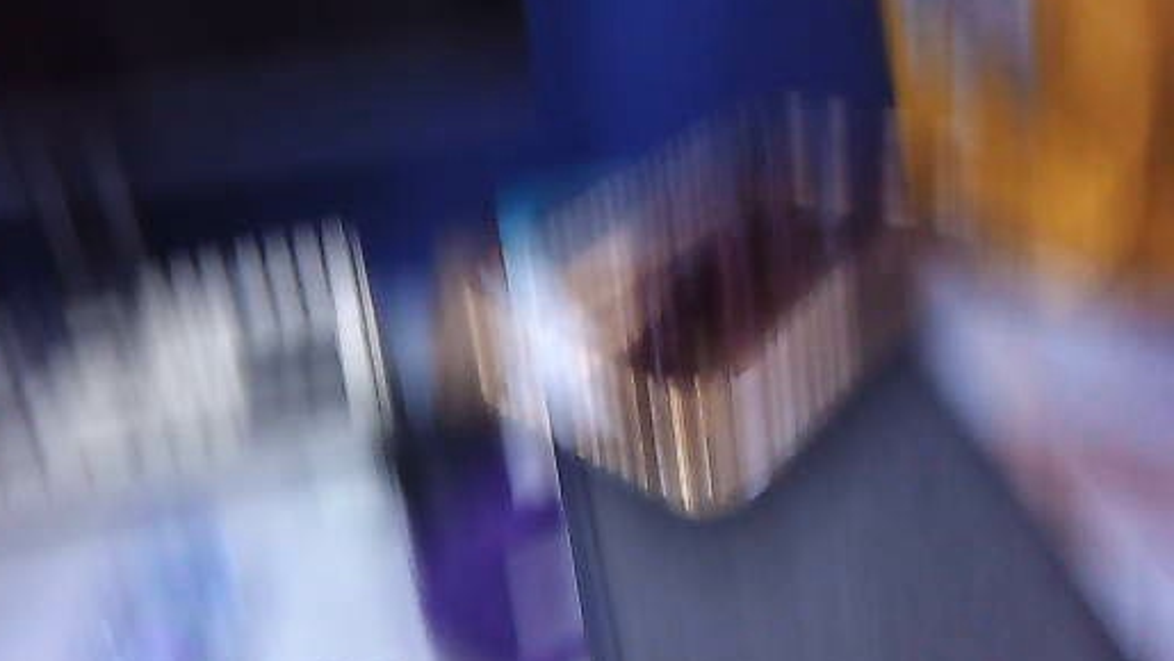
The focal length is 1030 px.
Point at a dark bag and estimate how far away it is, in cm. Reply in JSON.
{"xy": [855, 641], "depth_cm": 34.3}
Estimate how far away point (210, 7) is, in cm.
57.2
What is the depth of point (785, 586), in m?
0.37
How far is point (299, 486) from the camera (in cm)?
60.0
